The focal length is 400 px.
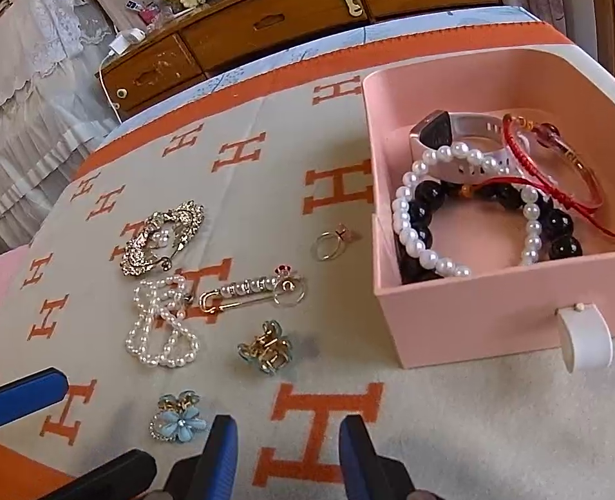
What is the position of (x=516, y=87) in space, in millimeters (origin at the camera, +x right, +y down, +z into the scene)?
(137, -114, 220)

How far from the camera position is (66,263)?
33.7 centimetres

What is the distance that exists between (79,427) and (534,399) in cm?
23.6

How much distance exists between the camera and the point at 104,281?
0.280m

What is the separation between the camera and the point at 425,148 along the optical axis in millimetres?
184

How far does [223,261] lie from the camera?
0.233 metres

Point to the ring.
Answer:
(331, 244)

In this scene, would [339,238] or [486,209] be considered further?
[339,238]

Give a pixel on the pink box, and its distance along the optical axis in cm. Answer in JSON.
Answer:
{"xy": [531, 305], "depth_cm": 11.0}

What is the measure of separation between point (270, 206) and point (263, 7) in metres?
0.896

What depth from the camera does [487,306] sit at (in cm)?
11.3

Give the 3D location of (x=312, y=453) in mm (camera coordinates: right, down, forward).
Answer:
(2, 77, 135)

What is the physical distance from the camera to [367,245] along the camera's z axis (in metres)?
0.198

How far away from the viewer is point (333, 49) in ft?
1.448

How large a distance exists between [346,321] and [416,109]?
0.158m

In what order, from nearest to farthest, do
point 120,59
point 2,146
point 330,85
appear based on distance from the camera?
point 330,85 < point 120,59 < point 2,146

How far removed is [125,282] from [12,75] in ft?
4.862

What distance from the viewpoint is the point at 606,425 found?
99 millimetres
